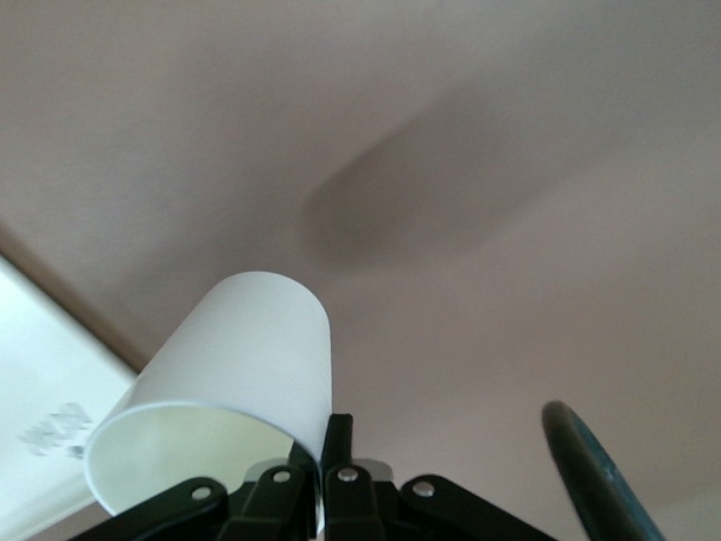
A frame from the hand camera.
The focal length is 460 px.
What's the z-distance of the point at x=106, y=108 from the camera? Say it as you would aloud. Twenty-two centimetres
What's the z-distance of the point at x=476, y=454 from the camera? Say it as you would aloud. Thirty-three centimetres
What's the z-distance of the point at x=594, y=399 from the camera? Say it as you would aloud. Thirty-one centimetres
What's the z-distance of the point at x=230, y=394 from the camera? Say it as you would aloud. Twelve centimetres
